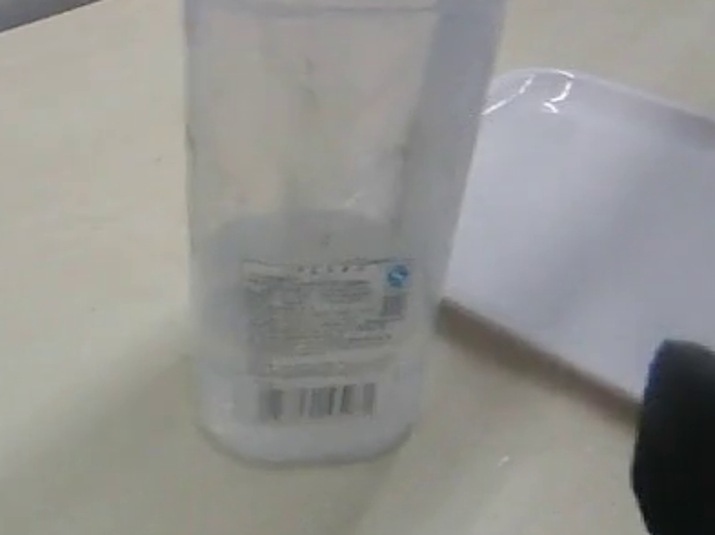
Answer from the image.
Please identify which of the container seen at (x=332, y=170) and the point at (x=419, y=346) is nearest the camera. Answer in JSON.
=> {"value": "container seen at (x=332, y=170)"}
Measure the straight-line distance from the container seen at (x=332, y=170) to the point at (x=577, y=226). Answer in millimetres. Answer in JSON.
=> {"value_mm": 164}
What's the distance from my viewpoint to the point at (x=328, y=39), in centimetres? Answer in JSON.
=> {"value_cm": 16.3}
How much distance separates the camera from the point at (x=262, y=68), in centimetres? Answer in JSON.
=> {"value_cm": 16.8}
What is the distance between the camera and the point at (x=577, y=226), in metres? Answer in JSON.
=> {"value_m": 0.322}
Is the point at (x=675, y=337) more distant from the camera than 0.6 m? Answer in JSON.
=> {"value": false}
